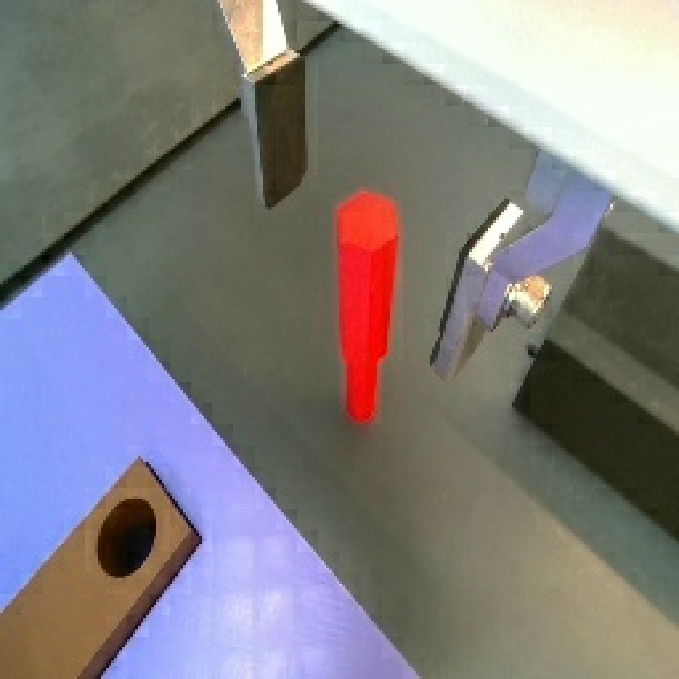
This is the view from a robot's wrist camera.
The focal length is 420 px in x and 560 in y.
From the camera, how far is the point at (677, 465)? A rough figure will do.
around 167 millimetres
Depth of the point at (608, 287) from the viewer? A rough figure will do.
around 225 millimetres
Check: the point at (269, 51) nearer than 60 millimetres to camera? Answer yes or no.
no
